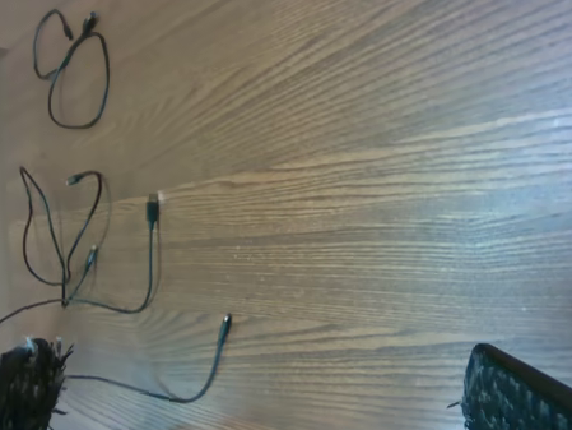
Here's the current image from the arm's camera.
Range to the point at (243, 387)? 478mm
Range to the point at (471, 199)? 329mm
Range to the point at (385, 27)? 368mm
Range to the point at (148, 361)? 586mm
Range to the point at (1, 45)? 864mm
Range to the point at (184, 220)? 534mm
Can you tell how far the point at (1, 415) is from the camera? 70mm
